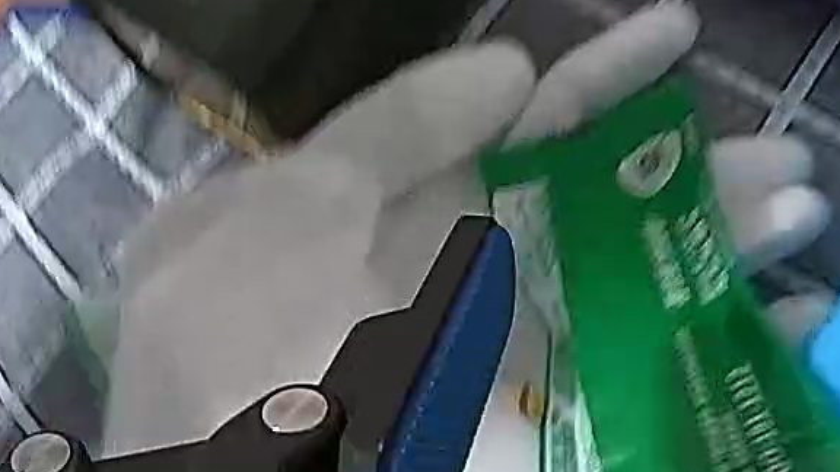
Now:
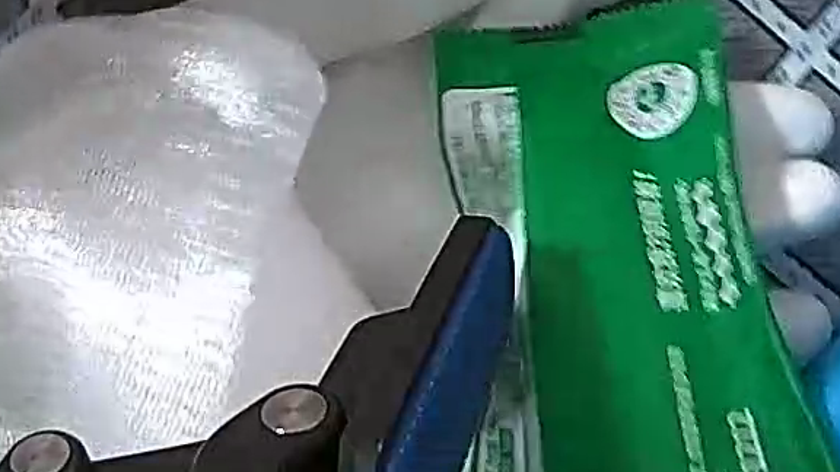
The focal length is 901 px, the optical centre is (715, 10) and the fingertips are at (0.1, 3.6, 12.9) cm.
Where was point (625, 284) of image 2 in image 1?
[641, 304]
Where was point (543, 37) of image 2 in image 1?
[564, 139]
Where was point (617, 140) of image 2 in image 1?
[627, 201]
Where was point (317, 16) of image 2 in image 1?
[377, 155]
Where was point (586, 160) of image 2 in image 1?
[605, 222]
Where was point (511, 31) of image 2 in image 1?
[538, 141]
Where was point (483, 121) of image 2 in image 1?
[524, 212]
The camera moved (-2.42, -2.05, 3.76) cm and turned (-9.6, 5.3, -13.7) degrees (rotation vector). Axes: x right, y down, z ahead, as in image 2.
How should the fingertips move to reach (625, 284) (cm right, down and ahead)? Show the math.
Same point in image 1: (641, 304)
Lens distortion: small
Corrected for the turn = (641, 304) rotated by (9.6, -5.3, 13.7) degrees = (512, 114)
Shift in y = 114 − 284 = -170 px
Pixels from centre = 114 − 10 = 104 px
Depth = (focal length × move down − pixels from centre × move ahead) / shift = (901 × (-2.05) − 104 × 3.76) / (-170) = (-1847.05 − 391.04) / (-170) = -2238.09 / (-170) = 13.2 cm
Right of the camera ≈ -1.4 cm
Down from the camera ≈ 4.2 cm
From the fingertips = (right, down, depth) − fingertips = (-1.4, 4.2, 13.2) − (0.1, 3.6, 12.9) = (-1.5, 0.6, 0.3) cm
Would the fingertips close on that exact spot? yes
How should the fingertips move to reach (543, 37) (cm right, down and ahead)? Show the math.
Same point in image 1: (564, 139)
Lens distortion: small
Corrected for the turn = (564, 139) rotated by (9.6, -5.3, 13.7) degrees = (470, -60)
Shift in y = -60 − 37 = -97 px
Pixels from centre = -60 − 10 = -70 px
Depth = (focal length × move down − pixels from centre × move ahead) / shift = (901 × (-2.05) − (-70) × 3.76) / (-97) = (-1847.05 − (-263.2)) / (-97) = -1583.85 / (-97) = 16.3 cm
Right of the camera = (x − centre x) × depth / focal length = (543 − 715) × 16.3 / 901 = -3.1 cm
Down from the camera = (y − centre y) × depth / focal length = (37 − 10) × 16.3 / 901 = 0.5 cm
From the fingertips = (right, down, depth) − fingertips = (-3.1, 0.5, 16.3) − (0.1, 3.6, 12.9) = (-3.2, -3.1, 3.4) cm
Would the fingertips close on that exact spot? no
